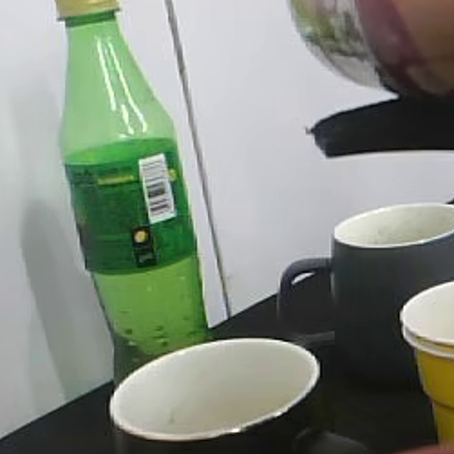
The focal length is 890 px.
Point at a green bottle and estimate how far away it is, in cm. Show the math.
Pixel: (122, 185)
Opposite edges: (67, 185), (180, 161)
Size in the image = sqrt((180 - 67)^2 + (185 - 161)^2) = 116 px
Physical size ≈ 5.9 cm
Distance from the camera = focal length * physical size / size in the image = 890 * 5.9 / 116 = 45.3 cm
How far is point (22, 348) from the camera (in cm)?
52.1
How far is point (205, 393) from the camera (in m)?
0.364
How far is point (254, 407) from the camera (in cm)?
35.8
